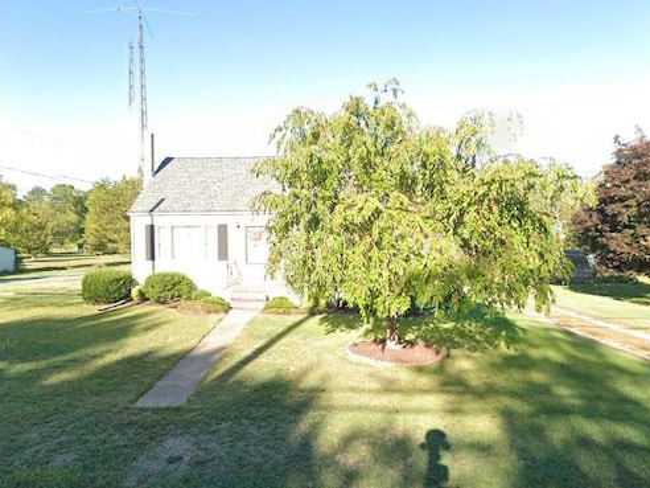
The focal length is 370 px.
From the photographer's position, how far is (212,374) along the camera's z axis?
7.87 meters

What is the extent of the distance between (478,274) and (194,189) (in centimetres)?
1449

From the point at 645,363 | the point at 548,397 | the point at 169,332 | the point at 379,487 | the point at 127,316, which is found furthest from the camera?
the point at 127,316

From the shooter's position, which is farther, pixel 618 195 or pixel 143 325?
pixel 618 195

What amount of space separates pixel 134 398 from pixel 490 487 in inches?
226

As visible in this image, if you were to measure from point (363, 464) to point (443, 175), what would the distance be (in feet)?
16.1

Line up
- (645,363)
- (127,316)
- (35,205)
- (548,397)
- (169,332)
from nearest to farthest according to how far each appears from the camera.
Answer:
(548,397)
(645,363)
(169,332)
(127,316)
(35,205)

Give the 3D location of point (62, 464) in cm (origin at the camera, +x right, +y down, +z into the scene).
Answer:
(-319, 269, 456)

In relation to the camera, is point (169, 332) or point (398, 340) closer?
point (398, 340)

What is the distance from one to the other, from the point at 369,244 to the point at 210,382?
4.17m

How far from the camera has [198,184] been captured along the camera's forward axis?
59.1 feet

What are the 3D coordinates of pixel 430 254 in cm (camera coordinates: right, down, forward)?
(183, 18, 648)

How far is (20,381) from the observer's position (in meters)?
7.28

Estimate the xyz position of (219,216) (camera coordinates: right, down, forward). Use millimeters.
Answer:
(-4643, -1233, 16535)

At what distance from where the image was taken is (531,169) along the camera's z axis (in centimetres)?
639

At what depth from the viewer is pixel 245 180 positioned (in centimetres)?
1811

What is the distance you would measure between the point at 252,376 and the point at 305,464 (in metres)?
3.45

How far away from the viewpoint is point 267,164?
8.02 m

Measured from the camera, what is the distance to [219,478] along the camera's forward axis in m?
4.29

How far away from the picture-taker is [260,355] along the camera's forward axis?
924cm

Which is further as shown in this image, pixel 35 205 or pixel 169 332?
pixel 35 205

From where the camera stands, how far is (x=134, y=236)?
16.9 meters

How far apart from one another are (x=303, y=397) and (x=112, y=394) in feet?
11.2
